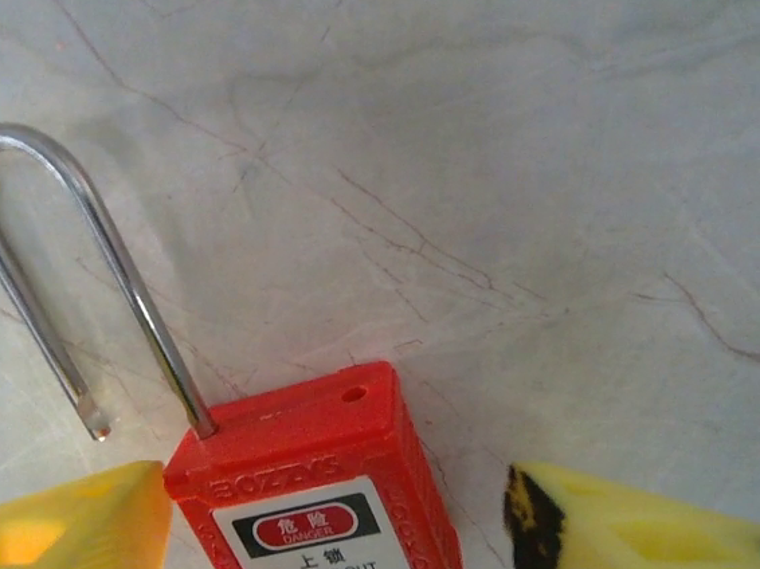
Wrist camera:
(1) How far must the fingertips go to be at the padlock located at column 321, row 505 in mm? Just the number.
Solution: 13
